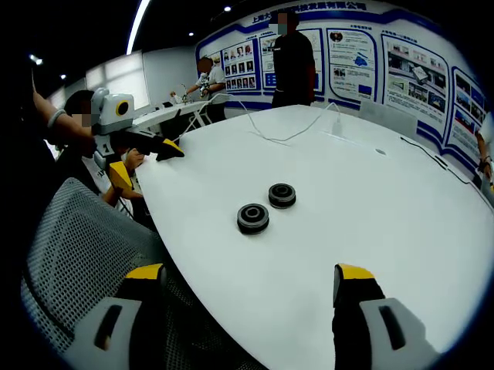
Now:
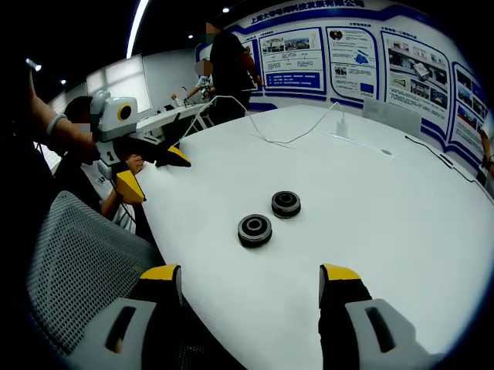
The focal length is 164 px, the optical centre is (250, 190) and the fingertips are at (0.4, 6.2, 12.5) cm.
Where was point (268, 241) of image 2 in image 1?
[265, 228]
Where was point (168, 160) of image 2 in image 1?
[163, 152]
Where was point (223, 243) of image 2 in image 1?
[222, 230]
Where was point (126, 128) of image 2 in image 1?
[124, 123]
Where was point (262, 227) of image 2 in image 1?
[259, 214]
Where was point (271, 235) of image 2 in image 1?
[268, 223]
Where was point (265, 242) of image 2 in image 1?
[262, 229]
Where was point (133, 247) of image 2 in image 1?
[136, 233]
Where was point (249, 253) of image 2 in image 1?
[247, 239]
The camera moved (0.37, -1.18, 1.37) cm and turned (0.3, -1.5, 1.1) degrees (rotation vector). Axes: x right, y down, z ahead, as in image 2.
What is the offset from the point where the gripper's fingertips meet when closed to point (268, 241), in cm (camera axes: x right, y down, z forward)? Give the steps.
In image 1: (265, 228)
Lens distortion: too large to triangulate
Depth by eye ≈ 19.9 cm
Right of the camera ≈ 2.3 cm
Down from the camera ≈ 6.5 cm
From the fingertips = (right, down, depth) − fingertips = (2.3, 6.5, 19.9) − (0.4, 6.2, 12.5) = (1.9, 0.3, 7.4) cm
Is that point where the fingertips would close? no
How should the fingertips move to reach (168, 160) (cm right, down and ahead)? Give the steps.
In image 1: (163, 152)
Lens distortion: too large to triangulate
Depth by eye ≈ 23.0 cm
Right of the camera ≈ -12.7 cm
Down from the camera ≈ -4.7 cm
From the fingertips = (right, down, depth) − fingertips = (-12.7, -4.7, 23.0) − (0.4, 6.2, 12.5) = (-13.1, -10.9, 10.5) cm
Is that point where the fingertips would close? no
